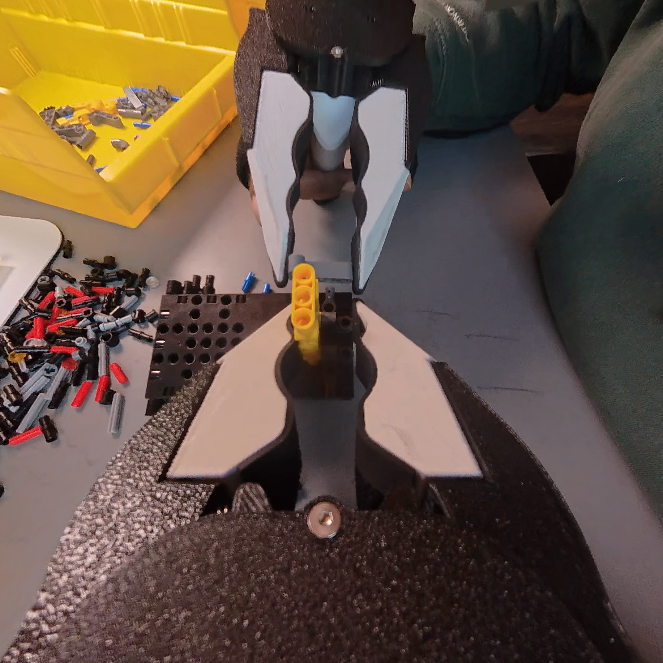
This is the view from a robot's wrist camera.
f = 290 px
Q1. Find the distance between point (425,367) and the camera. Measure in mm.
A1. 94 millimeters

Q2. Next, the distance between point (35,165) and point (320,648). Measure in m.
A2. 0.305 meters

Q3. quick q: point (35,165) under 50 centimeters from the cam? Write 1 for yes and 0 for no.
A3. 1

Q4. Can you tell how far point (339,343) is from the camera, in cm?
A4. 14.1 centimeters

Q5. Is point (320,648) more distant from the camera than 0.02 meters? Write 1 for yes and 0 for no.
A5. 1

